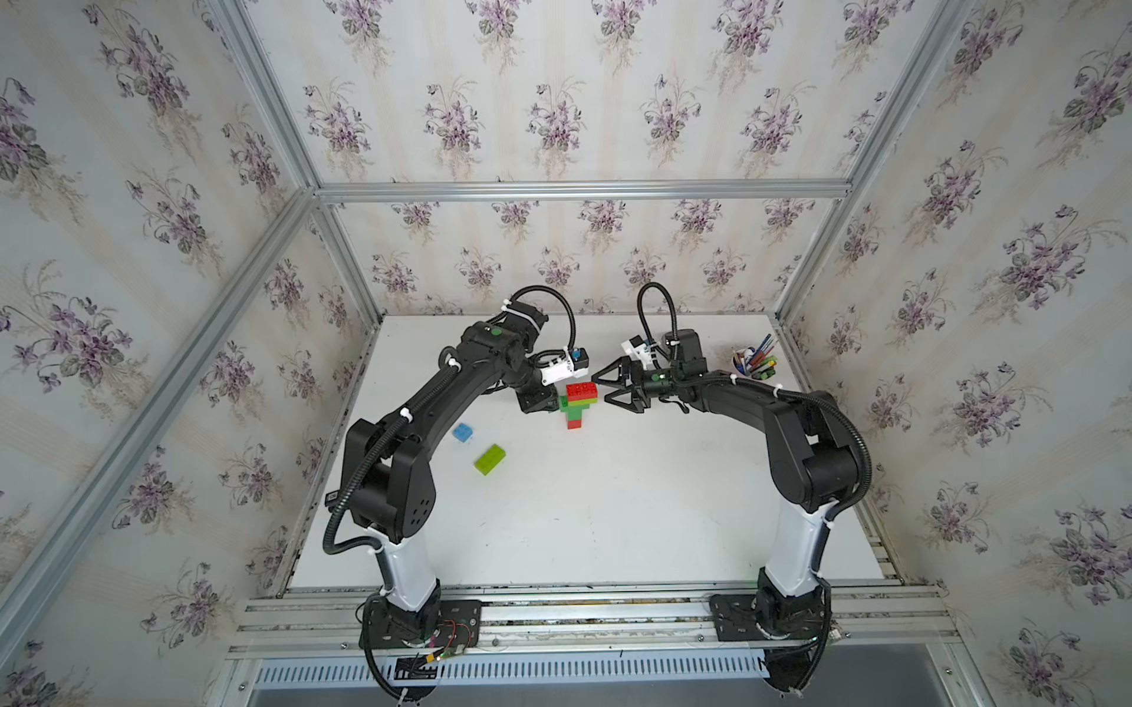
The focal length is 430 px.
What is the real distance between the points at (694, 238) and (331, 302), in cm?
92.2
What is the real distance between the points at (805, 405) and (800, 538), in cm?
17.9
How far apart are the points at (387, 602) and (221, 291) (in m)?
0.567
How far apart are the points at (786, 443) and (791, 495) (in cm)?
7.1
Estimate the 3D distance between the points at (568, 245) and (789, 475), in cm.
76.5
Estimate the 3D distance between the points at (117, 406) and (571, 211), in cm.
86.7
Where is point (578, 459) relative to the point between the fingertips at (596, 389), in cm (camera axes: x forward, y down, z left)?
4.0, 15.6, 3.8
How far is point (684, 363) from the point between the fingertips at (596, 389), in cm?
19.7
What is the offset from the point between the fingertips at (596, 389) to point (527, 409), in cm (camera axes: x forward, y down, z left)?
-15.0, 2.4, 13.1
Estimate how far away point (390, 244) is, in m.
1.085
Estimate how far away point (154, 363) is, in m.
0.605
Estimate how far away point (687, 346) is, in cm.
79.4
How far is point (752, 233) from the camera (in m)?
1.083
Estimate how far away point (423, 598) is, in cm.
63.0
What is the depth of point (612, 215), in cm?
104.9
